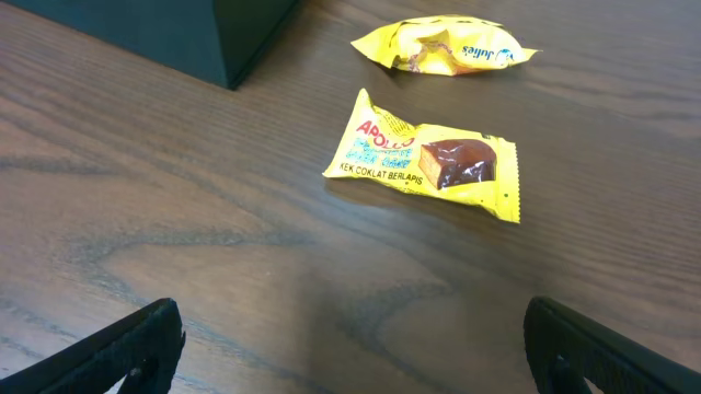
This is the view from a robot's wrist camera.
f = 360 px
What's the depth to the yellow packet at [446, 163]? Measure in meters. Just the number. 0.195
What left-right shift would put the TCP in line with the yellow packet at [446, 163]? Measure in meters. right 0.054
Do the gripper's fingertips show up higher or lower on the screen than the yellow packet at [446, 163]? lower
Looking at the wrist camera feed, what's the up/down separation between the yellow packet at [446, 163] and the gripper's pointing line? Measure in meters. up 0.006
